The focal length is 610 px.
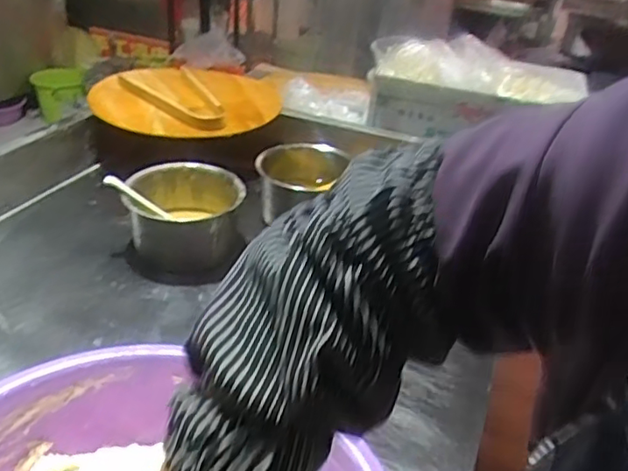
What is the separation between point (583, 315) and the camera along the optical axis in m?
0.259

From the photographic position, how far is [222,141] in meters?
1.090

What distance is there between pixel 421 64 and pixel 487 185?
2.816 ft

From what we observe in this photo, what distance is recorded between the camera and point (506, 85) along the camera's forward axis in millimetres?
1132

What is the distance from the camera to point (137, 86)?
1.156 m

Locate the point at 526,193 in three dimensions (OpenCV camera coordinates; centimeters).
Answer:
(9.2, -1.8, 26.8)

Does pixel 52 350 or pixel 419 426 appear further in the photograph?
pixel 52 350

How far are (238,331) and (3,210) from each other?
0.742 m

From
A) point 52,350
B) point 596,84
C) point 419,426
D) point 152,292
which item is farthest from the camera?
point 596,84

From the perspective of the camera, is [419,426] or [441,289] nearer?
[441,289]

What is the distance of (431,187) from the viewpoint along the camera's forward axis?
1.016 ft

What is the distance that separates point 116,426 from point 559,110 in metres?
0.456

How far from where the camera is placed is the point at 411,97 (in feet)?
3.514

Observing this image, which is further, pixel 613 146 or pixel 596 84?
pixel 596 84

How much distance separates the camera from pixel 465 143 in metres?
0.302

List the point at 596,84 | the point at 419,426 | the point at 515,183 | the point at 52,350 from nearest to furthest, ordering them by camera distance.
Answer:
the point at 515,183 < the point at 419,426 < the point at 52,350 < the point at 596,84

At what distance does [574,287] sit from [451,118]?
2.792 feet

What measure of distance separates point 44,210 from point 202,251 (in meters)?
0.289

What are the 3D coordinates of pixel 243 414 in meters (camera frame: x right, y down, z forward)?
(-0.035, 0.089, 0.302)

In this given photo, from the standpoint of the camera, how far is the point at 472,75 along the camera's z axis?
1169 mm

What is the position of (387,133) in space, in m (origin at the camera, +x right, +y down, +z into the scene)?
(0.136, -0.189, 1.138)

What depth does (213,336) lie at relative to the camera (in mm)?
325

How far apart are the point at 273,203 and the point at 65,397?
1.632 feet
